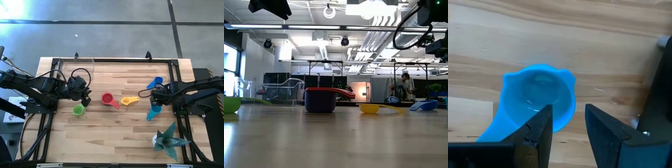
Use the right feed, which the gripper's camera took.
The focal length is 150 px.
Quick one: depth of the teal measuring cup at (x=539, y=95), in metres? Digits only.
0.185
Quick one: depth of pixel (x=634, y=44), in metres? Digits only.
0.170
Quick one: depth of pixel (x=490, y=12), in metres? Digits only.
0.155
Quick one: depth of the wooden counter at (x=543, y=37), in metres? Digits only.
0.165
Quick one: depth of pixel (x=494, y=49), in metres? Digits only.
0.167
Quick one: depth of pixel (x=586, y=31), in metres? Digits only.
0.164
